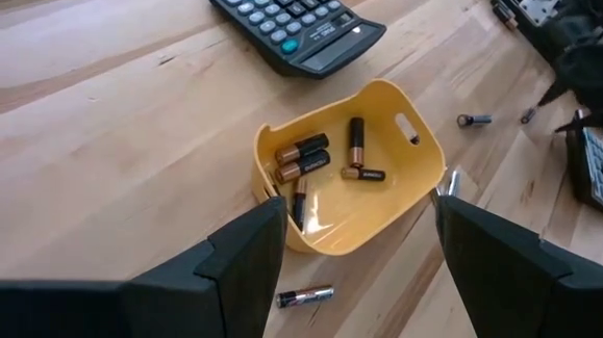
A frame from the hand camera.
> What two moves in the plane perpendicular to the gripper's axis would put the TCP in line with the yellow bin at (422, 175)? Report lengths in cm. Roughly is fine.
Right: 7 centimeters, then down: 6 centimeters.
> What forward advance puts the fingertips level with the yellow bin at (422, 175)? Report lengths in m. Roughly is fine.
0.18 meters.
